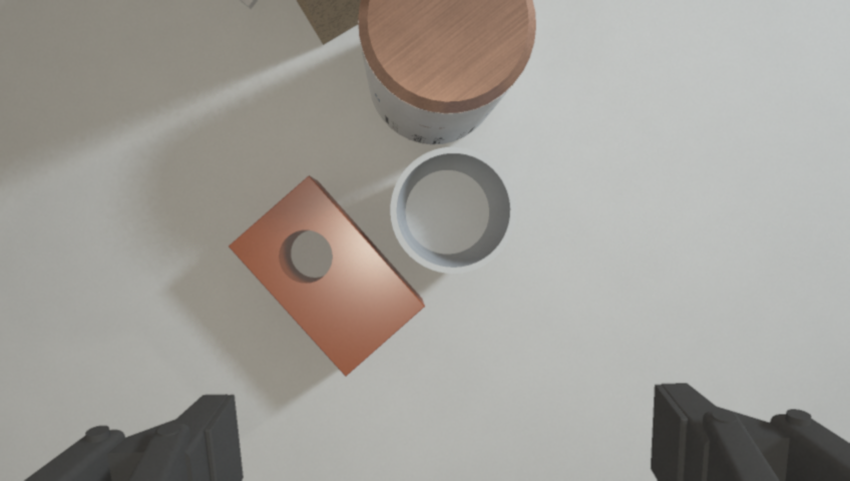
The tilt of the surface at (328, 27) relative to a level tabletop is 90 degrees.
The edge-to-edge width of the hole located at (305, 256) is 3 centimetres.
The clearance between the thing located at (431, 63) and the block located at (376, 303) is 5 centimetres.
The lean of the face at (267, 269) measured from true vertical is 90 degrees.
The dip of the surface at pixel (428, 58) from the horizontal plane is 0 degrees.
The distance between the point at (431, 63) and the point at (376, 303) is 13 centimetres.
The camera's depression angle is 87 degrees.
